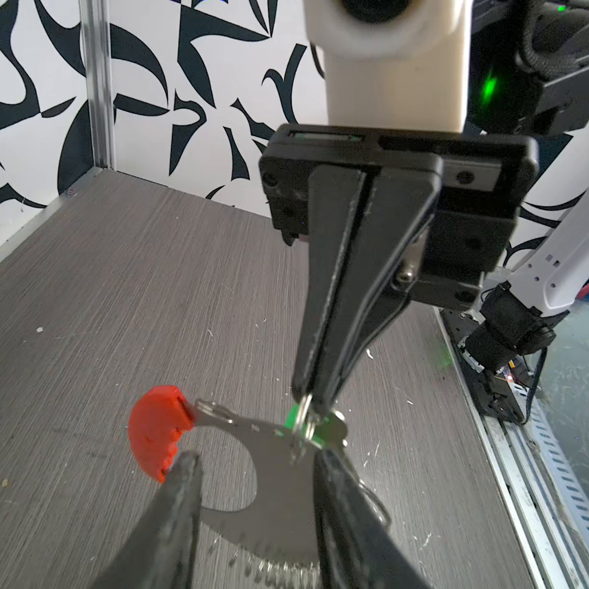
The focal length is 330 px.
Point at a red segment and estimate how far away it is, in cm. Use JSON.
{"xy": [158, 433], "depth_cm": 12.8}
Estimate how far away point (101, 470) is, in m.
0.321
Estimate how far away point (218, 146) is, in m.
0.702
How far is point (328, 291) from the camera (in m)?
0.107
